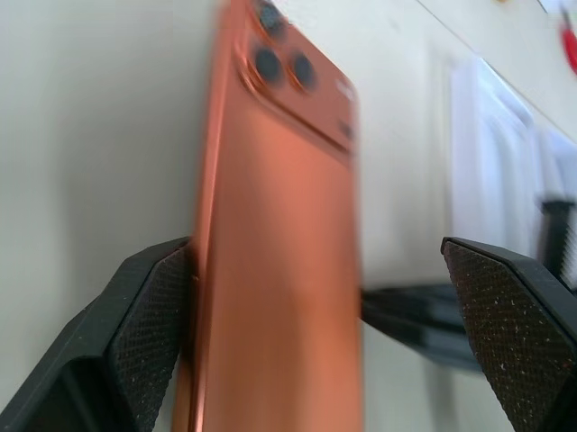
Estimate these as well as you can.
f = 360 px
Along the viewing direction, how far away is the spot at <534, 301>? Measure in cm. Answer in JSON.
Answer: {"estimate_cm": 6.3}
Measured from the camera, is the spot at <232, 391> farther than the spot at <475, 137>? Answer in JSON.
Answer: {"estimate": false}
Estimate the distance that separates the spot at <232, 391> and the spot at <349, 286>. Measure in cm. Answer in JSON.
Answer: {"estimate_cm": 6.1}
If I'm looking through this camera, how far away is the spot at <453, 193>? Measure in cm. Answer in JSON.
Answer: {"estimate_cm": 24.3}
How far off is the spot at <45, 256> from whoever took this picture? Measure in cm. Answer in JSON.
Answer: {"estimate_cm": 9.3}
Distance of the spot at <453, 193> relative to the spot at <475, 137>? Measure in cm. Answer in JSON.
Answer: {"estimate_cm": 4.3}
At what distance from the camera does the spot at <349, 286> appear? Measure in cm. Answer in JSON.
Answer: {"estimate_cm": 13.0}
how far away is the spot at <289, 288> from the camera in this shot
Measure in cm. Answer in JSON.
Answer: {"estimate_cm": 10.5}
